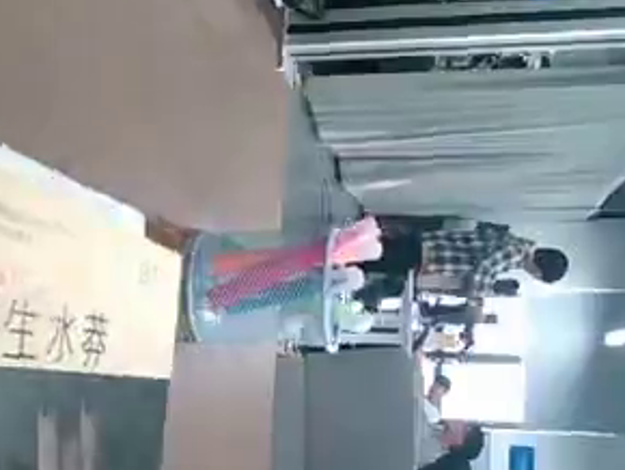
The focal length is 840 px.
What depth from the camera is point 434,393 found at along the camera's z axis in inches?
226.28

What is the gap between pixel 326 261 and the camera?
1.791ft

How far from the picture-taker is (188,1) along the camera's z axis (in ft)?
1.874

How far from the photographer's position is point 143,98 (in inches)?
19.03

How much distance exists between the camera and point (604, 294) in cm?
565.0

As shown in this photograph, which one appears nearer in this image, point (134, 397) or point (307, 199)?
point (134, 397)

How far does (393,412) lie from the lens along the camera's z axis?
177.7cm

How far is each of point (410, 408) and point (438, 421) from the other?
10.169 feet

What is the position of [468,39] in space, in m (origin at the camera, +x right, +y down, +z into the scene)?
(0.150, -0.187, 0.862)

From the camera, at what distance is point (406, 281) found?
5172 millimetres

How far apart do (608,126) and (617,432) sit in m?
1.966

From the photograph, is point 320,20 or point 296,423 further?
point 296,423

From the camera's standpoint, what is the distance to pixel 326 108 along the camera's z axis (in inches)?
210.72

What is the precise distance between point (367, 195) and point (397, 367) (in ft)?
15.788

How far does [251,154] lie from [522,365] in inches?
205.52

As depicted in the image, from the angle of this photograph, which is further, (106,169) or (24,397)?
(106,169)

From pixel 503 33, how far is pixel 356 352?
1.050 metres

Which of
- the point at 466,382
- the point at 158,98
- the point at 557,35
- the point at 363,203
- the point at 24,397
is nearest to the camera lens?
the point at 24,397

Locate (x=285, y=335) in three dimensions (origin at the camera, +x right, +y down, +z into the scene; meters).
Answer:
(-0.019, 0.069, 0.565)

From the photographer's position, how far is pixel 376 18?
0.874 metres

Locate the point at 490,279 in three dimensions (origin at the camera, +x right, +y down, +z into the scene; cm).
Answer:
(111.1, 29.5, 540.2)

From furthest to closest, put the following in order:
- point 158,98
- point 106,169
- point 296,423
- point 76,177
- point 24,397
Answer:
point 296,423 → point 158,98 → point 106,169 → point 76,177 → point 24,397

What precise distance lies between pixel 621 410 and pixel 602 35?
5.212 meters
